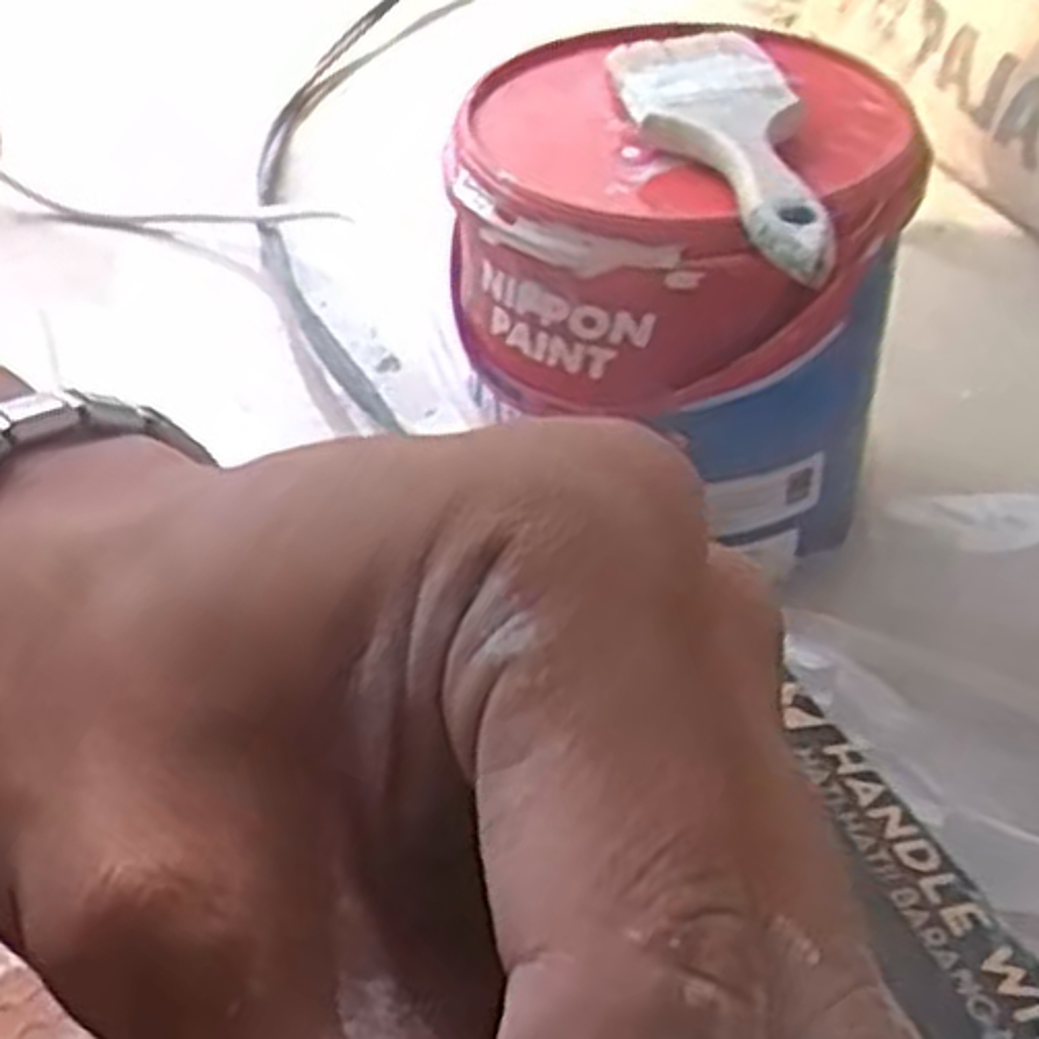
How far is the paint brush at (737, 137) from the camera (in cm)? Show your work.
Edges: (609, 52), (832, 268)
Actual size across the line of sight ≈ 11.6 cm
Size in pixels = √((832 - 609)² + (268 - 52)²) = 310 px
Focal length ≈ 1410 px
Depth = focal length · actual size / size in pixels = 1410 · 11.6 / 310 = 52.8 cm
